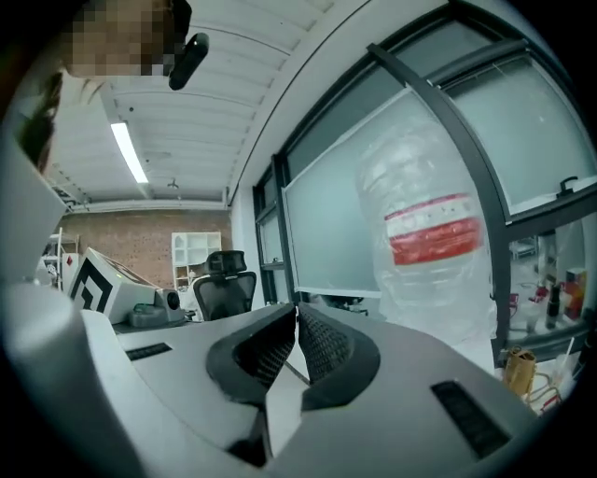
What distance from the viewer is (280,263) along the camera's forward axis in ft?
5.736

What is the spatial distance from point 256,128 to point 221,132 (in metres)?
0.527

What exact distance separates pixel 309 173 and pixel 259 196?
1.426 meters

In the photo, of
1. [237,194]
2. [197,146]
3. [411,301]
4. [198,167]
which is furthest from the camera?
[237,194]

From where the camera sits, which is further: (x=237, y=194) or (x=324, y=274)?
(x=237, y=194)

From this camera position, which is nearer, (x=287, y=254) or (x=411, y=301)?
(x=411, y=301)

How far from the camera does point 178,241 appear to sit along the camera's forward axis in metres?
2.248

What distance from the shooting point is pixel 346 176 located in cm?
96.1

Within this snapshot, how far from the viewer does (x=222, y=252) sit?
3.052ft

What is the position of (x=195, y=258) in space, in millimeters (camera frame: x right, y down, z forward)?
(-2000, 433, 2357)

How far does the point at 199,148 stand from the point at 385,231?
2474 mm

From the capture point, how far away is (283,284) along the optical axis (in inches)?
79.94

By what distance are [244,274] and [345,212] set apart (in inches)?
35.72

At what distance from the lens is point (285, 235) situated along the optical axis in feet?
5.242

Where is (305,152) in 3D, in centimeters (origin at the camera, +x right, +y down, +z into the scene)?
(7.6, -90.3, 139.4)

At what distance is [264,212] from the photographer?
204.7 cm

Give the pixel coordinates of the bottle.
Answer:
(434, 244)

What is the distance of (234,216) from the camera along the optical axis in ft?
8.901
